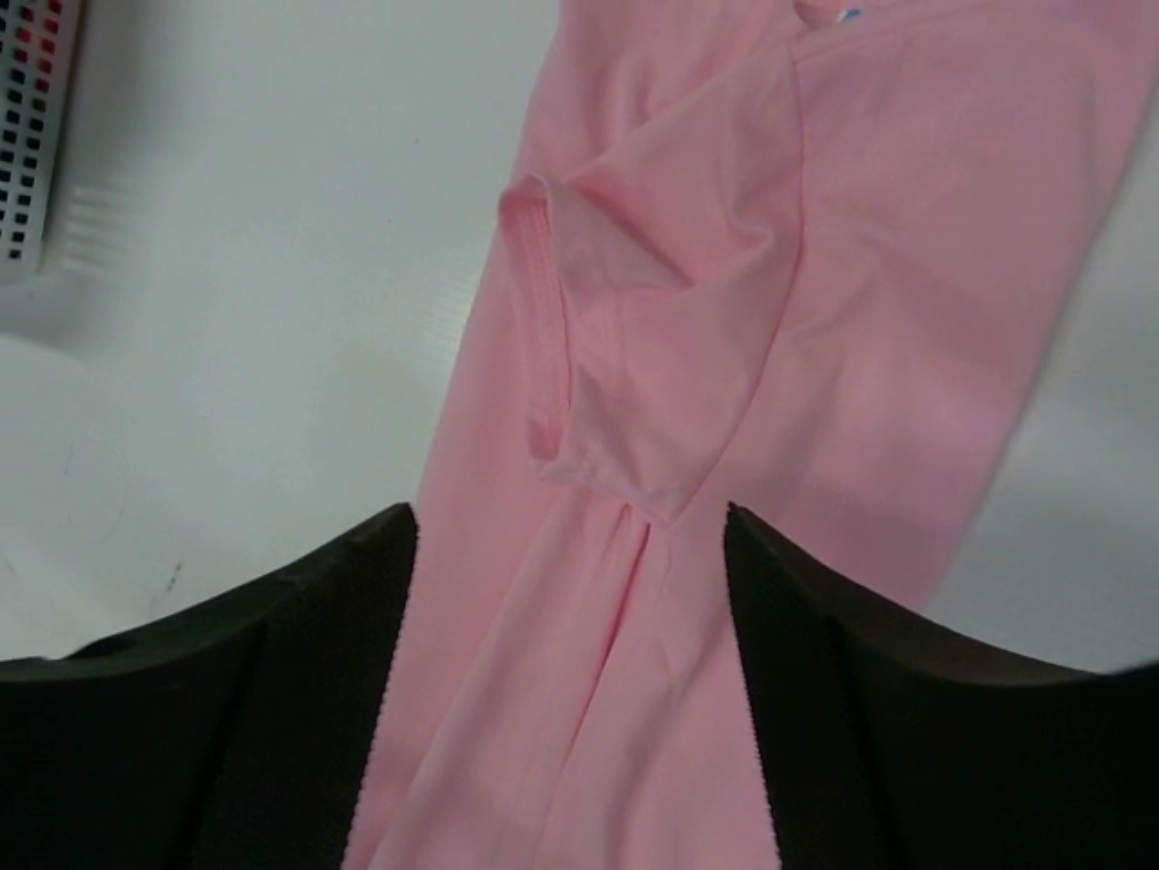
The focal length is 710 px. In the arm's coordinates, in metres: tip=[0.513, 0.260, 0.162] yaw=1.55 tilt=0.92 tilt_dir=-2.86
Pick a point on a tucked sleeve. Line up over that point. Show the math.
Tucked sleeve: pixel (598, 361)
Spot straight below the gripper: (713, 476)
Offset right in the image ≈ -0.047 m
Offset up in the image ≈ 0.046 m
Image right, in the arm's axes = (cos(yaw), sin(yaw)) = (cos(1.55), sin(1.55)) = (0.021, 1.000)
Image up, in the arm's axes = (-sin(yaw), cos(yaw)) = (-1.000, 0.021)
Move = offset right × image right + offset up × image up = -0.047 × (0.021, 1.000) + 0.046 × (-1.000, 0.021) = (-0.047, -0.046) m
Goal = tip + move = (0.513, 0.260) + (-0.047, -0.046) = (0.466, 0.214) m
Distance to move = √((-0.047)² + (-0.046)²) = 0.066 m
Lined up already (within 0.02 m)? 0.066 ≥ 0.02, so no
